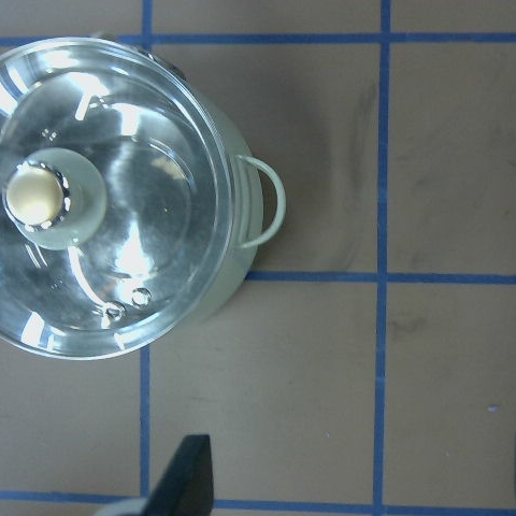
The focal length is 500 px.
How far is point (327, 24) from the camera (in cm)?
49.2
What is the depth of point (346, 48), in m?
0.492
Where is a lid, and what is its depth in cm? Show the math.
Position in the image: (103, 187)
Edge pixels: (104, 41), (104, 356)
Size in pixels = 356 - 41 = 315 px
Physical size ≈ 23.7 cm
Distance = focal length · physical size / size in pixels = 500 · 23.7 / 315 = 37.6 cm
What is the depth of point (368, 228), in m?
0.502
